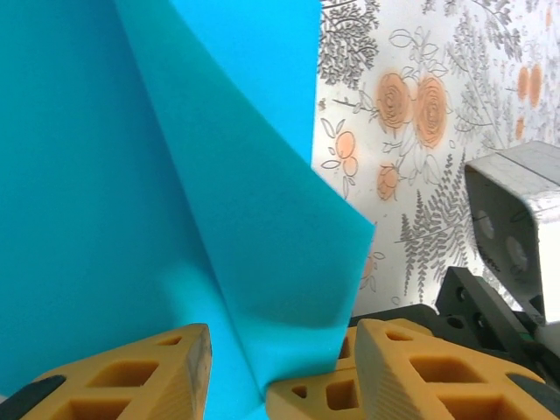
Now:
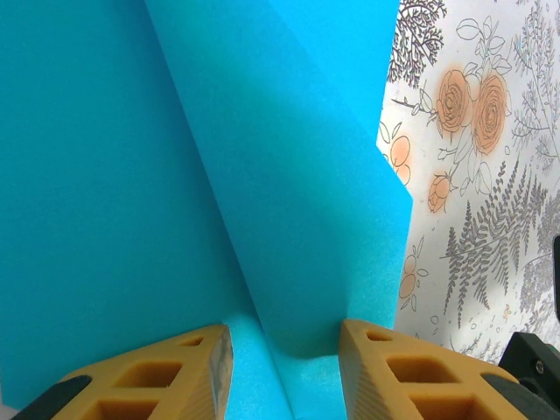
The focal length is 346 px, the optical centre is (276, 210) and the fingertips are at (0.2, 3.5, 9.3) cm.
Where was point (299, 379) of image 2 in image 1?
[258, 346]
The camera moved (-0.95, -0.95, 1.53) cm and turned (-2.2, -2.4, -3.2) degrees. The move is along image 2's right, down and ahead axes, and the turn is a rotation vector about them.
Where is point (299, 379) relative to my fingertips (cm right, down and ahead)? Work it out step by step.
In image 1: (258, 346)
Lens distortion: small
Without the rotation = (258, 346) rotated by (2.2, 2.4, 3.2) degrees = (266, 330)
Parallax in y = 330 - 379 = -49 px
Pixels from centre = 330 - 210 = 120 px
Depth = (focal length * move down - pixels from centre * move ahead) / parallax = (346 * (-0.95) - 120 * 1.53) / (-49) = (-328.7 - 183.6) / (-49) = -512.3 / (-49) = 10.5 cm
Right of the camera = (x - centre x) * depth / focal length = (299 - 276) * 10.5 / 346 = 0.7 cm
Down from the camera = (y - centre y) * depth / focal length = (379 - 210) * 10.5 / 346 = 5.1 cm
Offset = (right, down, depth) - fingertips = (0.7, 5.1, 10.5) - (0.2, 3.5, 9.3) = (0.5, 1.6, 1.2) cm
Is that point where the fingertips would close? no
